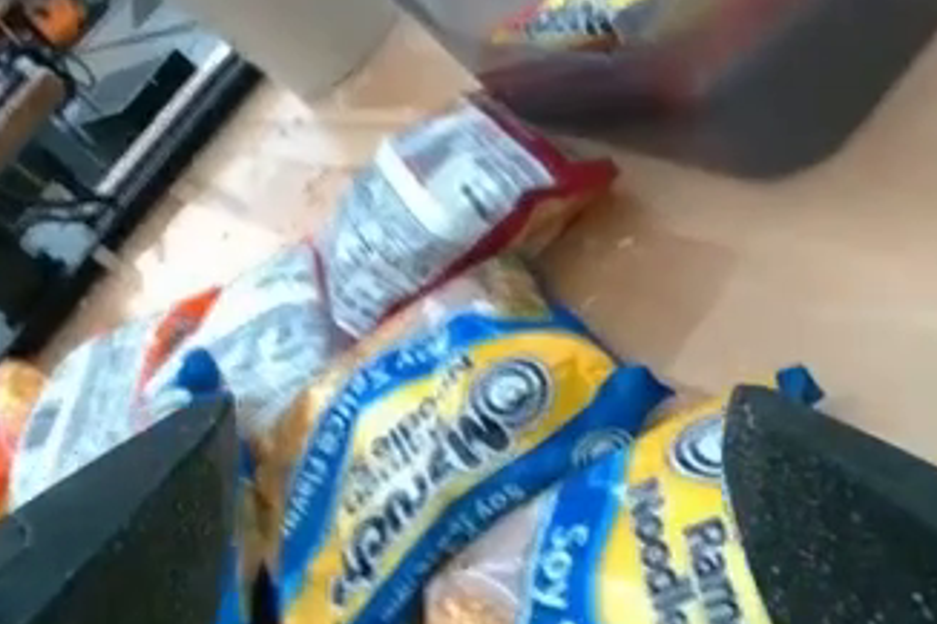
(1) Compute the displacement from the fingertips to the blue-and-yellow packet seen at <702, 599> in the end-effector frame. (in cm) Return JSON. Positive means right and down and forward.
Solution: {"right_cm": 4.6, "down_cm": 6.2, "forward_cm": 4.6}
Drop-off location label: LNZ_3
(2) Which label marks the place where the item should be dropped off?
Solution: The item should be dropped off at LNZ_3.
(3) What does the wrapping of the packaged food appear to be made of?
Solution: It seems to be made of thin, shiny plastic film.
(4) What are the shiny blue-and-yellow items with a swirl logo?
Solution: Packets of ramen noodles
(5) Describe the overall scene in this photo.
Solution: Several packets of instant noodles lie in a row on a light wooden-looking surface, between two dark gripper fingers. Some show printed fronts while others show pale backs covered in small text. A blurry dark container is at the top right, and some equipment with cables is at the top left.
